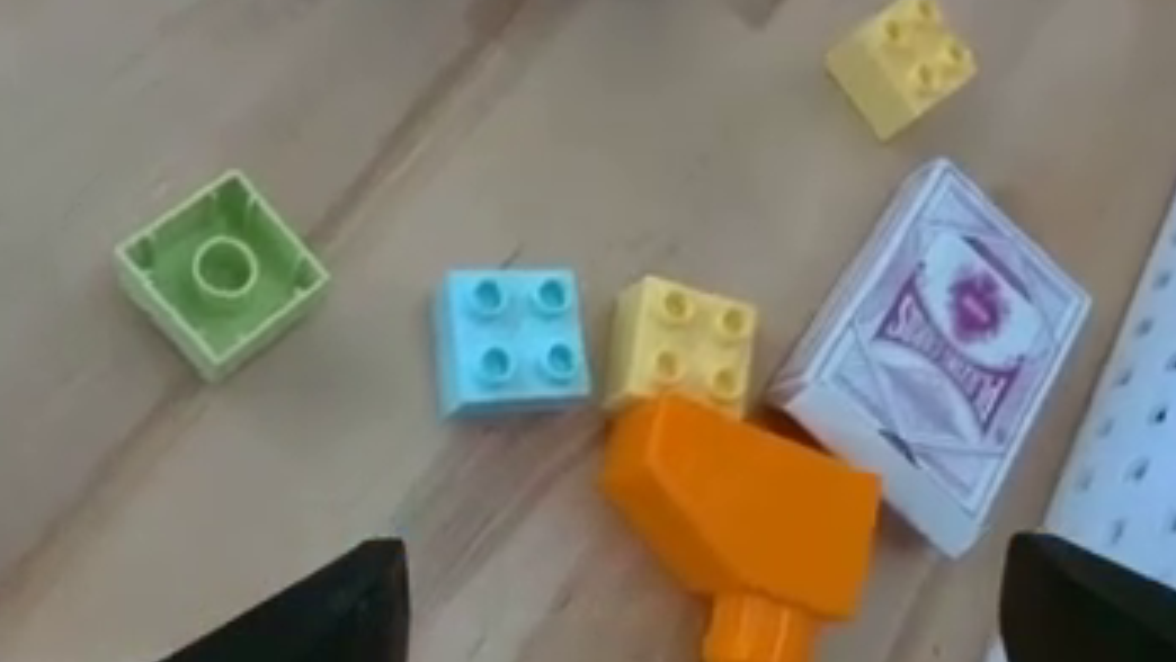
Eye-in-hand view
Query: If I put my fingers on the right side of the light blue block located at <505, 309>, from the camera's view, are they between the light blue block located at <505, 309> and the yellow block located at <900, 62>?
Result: yes
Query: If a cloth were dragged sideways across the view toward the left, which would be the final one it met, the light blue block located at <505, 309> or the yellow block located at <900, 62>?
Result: the light blue block
